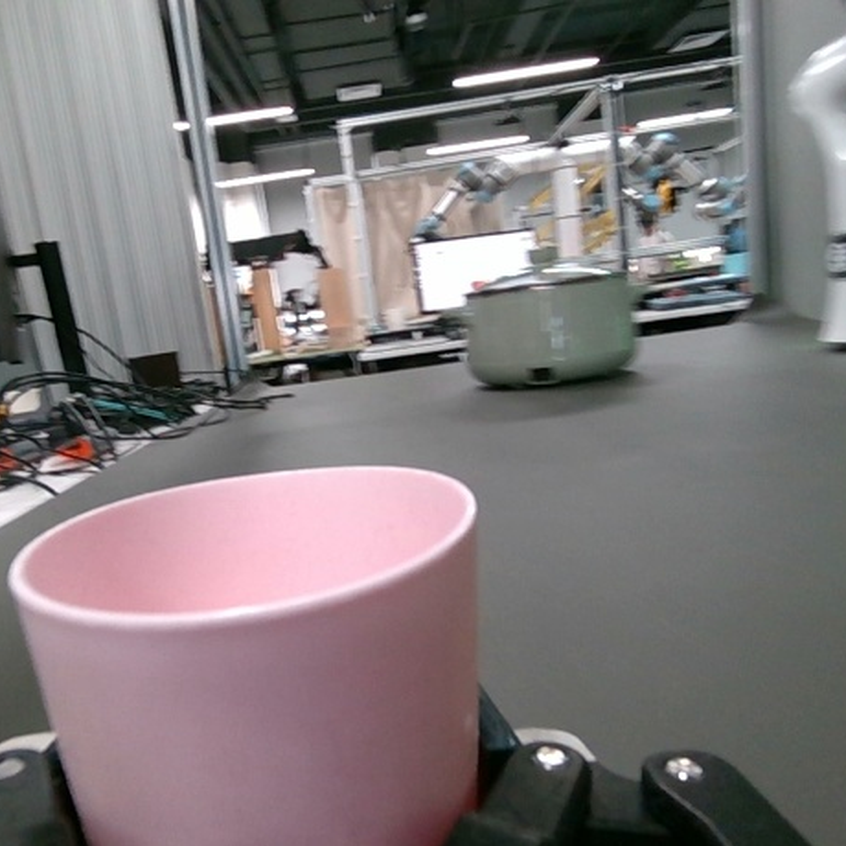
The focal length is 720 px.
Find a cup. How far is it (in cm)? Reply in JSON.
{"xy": [254, 644], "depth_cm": 8.1}
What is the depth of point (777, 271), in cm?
143.5
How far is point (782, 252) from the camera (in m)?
1.40
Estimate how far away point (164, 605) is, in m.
0.14
